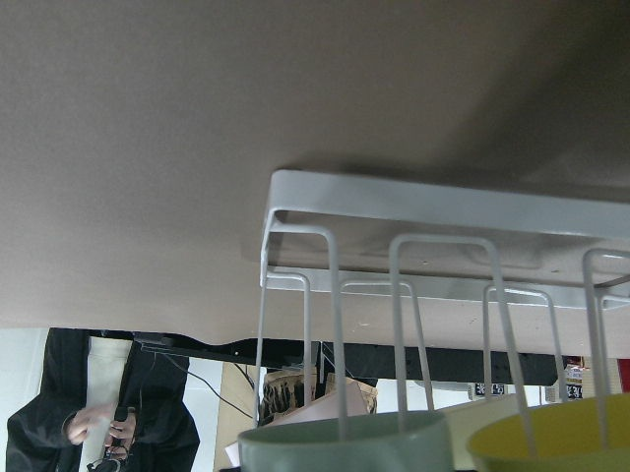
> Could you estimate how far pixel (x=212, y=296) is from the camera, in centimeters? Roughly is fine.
approx. 37 cm
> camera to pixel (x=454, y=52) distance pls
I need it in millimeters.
approx. 101 mm
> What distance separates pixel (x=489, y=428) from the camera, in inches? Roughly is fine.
approx. 7 in
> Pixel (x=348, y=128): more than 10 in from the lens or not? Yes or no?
no
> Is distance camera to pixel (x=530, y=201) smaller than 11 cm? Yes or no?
no
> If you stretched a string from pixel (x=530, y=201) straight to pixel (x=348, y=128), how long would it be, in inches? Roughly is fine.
approx. 3 in
